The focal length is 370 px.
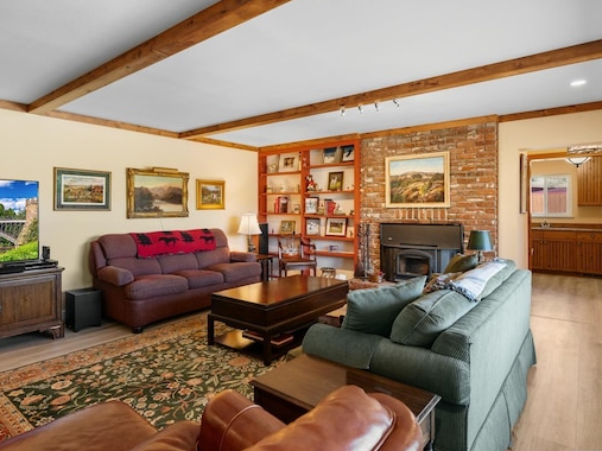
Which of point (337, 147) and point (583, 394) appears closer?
point (583, 394)

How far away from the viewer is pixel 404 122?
5315 millimetres

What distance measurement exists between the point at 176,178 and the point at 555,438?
536 cm

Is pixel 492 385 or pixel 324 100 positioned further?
pixel 324 100

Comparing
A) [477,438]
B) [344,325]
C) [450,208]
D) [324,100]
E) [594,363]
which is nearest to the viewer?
[477,438]

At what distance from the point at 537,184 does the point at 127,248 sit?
832 centimetres

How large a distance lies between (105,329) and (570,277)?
8164 mm

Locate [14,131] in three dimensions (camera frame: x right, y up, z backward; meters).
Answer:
(-3.25, 1.07, -4.15)

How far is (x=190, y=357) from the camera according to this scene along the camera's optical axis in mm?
3330

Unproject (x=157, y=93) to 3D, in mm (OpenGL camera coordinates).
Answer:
(-1513, 1391, -3882)

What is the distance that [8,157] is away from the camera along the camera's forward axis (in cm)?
409

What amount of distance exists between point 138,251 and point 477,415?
14.3ft

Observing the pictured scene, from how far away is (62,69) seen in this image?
10.5 feet

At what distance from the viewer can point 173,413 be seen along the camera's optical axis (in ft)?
7.97

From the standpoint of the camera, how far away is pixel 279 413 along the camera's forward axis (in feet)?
5.20

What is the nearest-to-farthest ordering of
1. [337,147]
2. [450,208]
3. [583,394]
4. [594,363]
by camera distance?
[583,394] < [594,363] < [450,208] < [337,147]

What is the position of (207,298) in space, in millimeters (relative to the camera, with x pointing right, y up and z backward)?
(-1225, -949, -4833)

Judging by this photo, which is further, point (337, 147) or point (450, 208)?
point (337, 147)

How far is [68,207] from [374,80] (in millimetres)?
3921

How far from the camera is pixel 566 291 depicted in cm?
619

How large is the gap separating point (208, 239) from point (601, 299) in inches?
231

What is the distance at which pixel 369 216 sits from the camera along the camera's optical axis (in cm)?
603

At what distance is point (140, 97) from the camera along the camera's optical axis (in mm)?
4038
